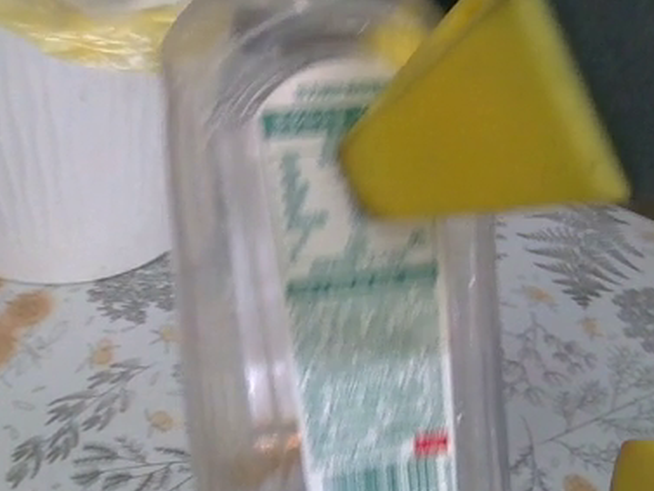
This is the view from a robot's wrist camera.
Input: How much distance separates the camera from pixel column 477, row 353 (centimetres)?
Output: 12.2 cm
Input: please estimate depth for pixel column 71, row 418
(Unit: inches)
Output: 15.1 in
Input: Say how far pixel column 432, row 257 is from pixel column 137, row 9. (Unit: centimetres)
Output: 28.7 cm
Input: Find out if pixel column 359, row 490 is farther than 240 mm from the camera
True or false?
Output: false
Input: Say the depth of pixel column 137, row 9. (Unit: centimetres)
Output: 34.6 cm
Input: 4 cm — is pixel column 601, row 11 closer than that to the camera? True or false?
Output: false
